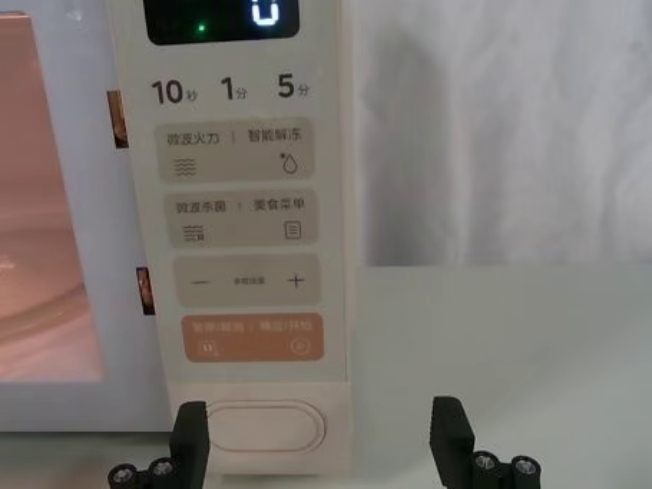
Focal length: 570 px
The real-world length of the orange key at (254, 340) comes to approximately 6 cm.
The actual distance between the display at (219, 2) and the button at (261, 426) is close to 18 cm.
